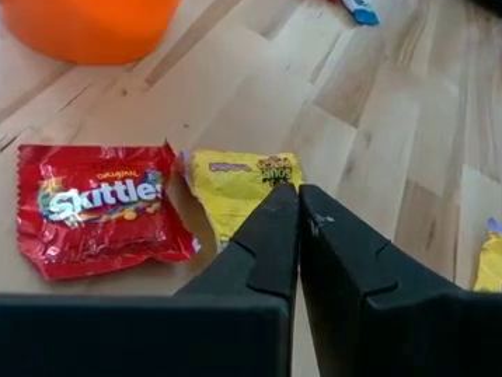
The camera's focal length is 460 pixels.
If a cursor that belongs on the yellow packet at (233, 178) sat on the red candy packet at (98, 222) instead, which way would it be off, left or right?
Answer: Left
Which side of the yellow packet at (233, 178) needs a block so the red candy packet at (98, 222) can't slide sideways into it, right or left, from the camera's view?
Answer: Left
